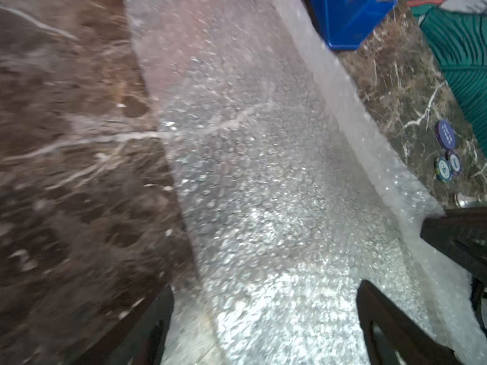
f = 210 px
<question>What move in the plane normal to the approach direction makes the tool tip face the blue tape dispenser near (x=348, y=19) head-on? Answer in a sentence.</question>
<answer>The move is 3.6 inches right and 4.9 inches up.</answer>
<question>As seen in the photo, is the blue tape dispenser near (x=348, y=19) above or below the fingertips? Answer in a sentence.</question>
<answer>In the photo, the blue tape dispenser near (x=348, y=19) is above the fingertips.</answer>
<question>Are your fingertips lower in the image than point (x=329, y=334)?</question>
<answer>No.</answer>
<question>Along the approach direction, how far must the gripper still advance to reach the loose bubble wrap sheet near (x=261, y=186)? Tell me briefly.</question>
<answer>Close to 3.8 inches.</answer>
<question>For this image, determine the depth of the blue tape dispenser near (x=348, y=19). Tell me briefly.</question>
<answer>8.8 inches from the camera.</answer>
